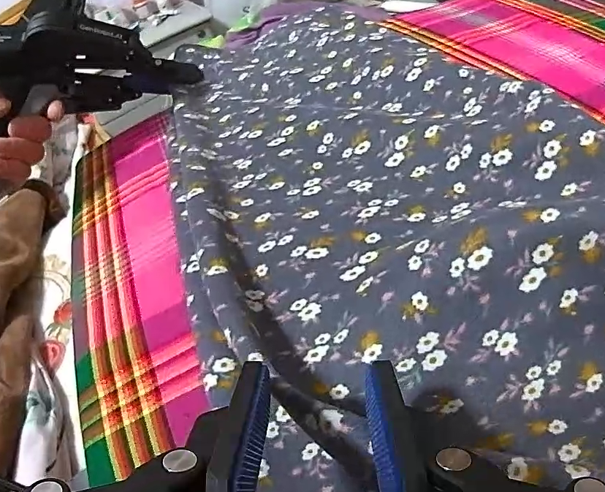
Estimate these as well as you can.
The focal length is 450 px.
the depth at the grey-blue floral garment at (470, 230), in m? 0.164 m
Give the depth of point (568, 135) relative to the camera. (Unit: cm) 17.1 cm
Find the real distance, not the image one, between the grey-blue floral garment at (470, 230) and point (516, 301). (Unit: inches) 1.3 in
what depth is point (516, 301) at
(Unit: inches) 5.8 in
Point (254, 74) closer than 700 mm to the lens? yes
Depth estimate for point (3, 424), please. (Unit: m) 0.454 m
